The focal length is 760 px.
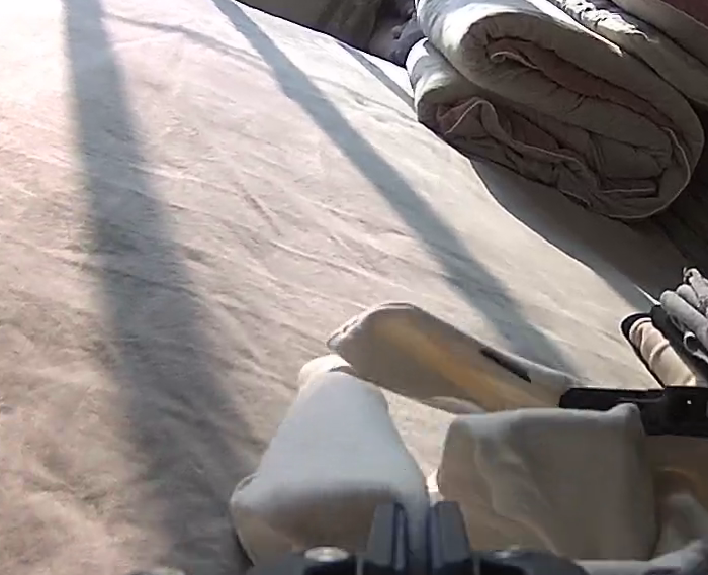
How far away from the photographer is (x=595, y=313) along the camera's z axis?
750 mm

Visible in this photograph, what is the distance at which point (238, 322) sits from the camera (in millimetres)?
432

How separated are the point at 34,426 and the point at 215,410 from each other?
0.305ft

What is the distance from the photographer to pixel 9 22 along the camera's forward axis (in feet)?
2.399

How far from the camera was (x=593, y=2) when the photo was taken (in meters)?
1.297

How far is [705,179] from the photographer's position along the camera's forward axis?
1.258 m

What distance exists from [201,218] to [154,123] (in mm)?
178

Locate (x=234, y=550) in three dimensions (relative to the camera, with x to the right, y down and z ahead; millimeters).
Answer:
(-48, 101, 279)

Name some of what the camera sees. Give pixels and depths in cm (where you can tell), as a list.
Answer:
- cream-white garment [340,468]
- rolled quilt [554,94]: 114.7 cm

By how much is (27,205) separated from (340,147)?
0.474m

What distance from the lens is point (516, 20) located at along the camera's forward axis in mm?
1086

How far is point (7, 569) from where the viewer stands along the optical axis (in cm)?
22.2

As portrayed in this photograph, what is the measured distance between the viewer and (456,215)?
81.5cm

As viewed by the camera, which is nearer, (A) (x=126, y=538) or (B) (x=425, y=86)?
(A) (x=126, y=538)

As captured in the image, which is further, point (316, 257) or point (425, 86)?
point (425, 86)

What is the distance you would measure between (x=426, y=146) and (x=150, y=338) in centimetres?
73.7

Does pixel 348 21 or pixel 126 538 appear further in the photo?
pixel 348 21

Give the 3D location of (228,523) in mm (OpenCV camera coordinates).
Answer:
(-52, 94, 291)
